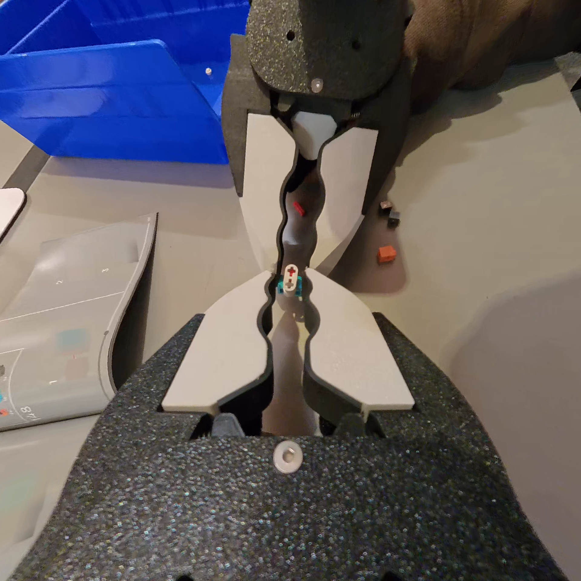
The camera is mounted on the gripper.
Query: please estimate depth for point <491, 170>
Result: 19.3 centimeters.
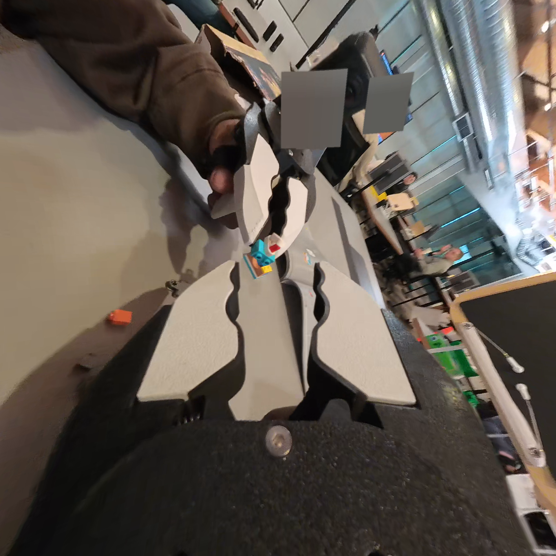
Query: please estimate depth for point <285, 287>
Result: 33.8 centimeters.
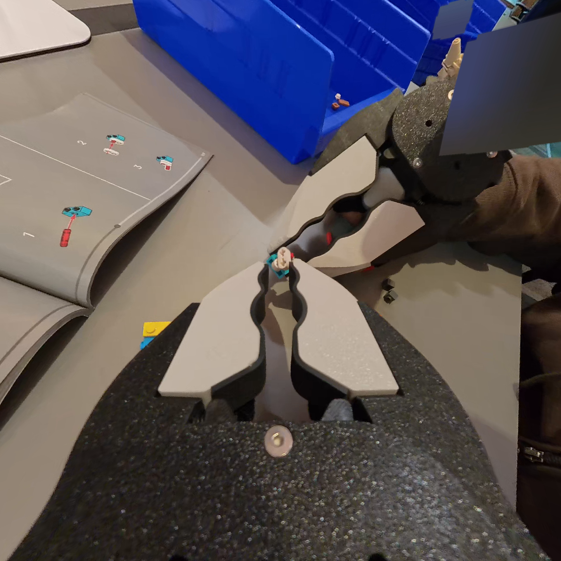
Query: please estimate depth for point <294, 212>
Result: 15.0 centimeters.
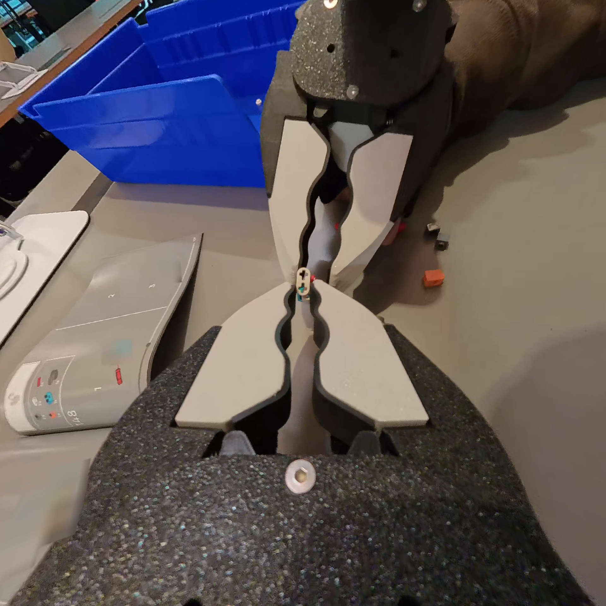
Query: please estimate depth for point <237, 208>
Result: 26.9 centimeters.
